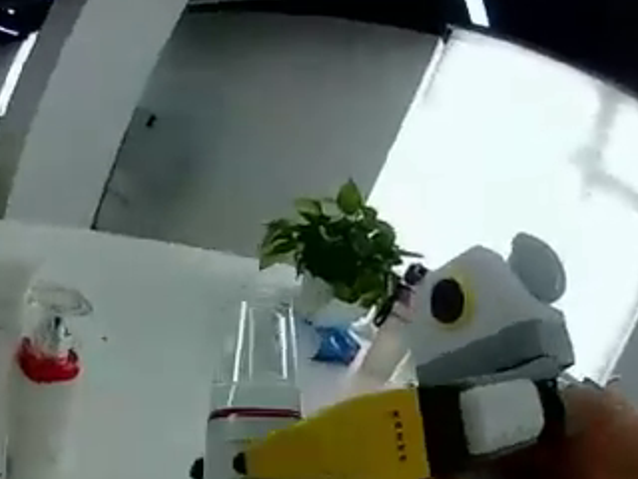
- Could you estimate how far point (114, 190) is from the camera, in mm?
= 3290
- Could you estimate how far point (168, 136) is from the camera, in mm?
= 3144
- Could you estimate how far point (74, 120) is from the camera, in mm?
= 2256
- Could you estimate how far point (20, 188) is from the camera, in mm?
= 2108
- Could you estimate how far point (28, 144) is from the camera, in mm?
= 2062
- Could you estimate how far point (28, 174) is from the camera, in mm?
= 2123
